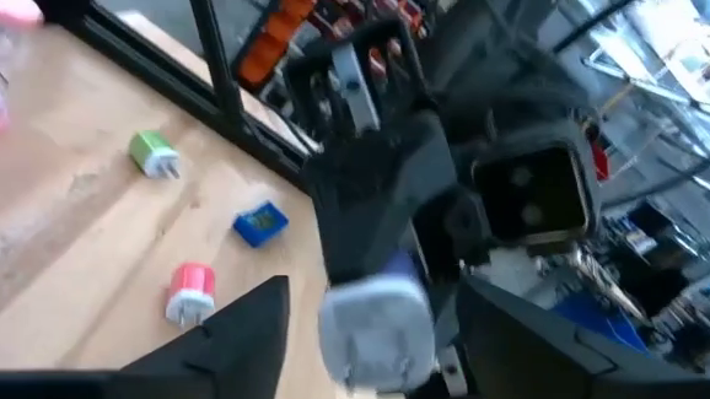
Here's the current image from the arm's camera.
Query: Euclidean distance, fingertips → the block? A rough figure will do.
Result: Around 1 cm.
